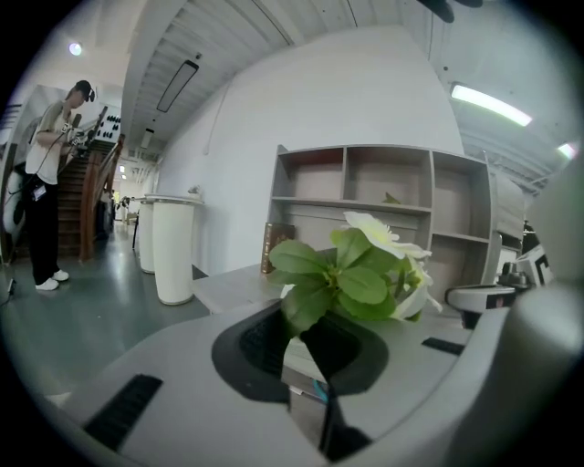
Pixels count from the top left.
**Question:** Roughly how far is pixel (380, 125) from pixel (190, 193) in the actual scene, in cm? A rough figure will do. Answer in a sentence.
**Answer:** Pixel (190, 193) lies at a distance from pixel (380, 125) of about 150 cm.

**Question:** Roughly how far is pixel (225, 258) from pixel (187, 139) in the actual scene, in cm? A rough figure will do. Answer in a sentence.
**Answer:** Pixel (187, 139) lies at a distance from pixel (225, 258) of about 207 cm.

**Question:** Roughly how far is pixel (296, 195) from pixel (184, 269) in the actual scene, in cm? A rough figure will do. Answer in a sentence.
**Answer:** Pixel (184, 269) lies at a distance from pixel (296, 195) of about 90 cm.

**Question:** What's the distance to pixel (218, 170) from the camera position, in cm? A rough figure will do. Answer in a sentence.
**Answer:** Along the camera's viewing axis, pixel (218, 170) is 105 cm out.

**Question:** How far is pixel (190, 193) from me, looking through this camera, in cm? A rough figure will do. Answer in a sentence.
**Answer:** The distance from the camera to pixel (190, 193) is 108 cm.

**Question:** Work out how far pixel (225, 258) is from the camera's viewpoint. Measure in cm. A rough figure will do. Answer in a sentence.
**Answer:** From where the picture was taken, pixel (225, 258) is about 98 cm away.

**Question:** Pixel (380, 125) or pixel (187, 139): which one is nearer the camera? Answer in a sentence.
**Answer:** Depth-wise, of pixel (380, 125) and pixel (187, 139), the nearer is pixel (380, 125).

